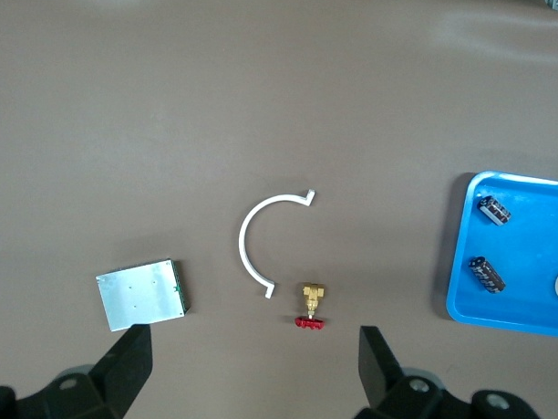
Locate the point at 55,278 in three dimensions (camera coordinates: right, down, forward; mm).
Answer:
(-397, 123, 619)

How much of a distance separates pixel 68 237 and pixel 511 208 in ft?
2.56

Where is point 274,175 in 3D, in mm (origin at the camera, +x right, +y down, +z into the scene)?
(-7, -58, 613)

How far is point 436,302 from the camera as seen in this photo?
0.63m

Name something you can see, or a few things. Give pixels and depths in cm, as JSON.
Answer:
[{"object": "grey metal box", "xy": [141, 293], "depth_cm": 58.5}, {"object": "small brass valve", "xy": [311, 304], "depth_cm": 59.8}, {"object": "white curved clip", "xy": [242, 242], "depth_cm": 59.7}]

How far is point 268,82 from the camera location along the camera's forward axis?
60.2 centimetres

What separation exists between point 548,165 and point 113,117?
0.76m

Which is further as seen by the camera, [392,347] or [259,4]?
[392,347]

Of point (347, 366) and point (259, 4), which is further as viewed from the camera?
point (347, 366)

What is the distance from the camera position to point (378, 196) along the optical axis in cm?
61.7

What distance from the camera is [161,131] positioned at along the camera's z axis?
605 millimetres

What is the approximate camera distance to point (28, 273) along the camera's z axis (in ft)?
2.03

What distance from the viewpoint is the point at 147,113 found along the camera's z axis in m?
0.60

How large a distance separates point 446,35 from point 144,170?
22.32 inches

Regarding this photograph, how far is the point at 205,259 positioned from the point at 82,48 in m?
0.42

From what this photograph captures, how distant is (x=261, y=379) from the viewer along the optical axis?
63.5cm

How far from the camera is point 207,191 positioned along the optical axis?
613mm

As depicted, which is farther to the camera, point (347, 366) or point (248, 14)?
point (347, 366)
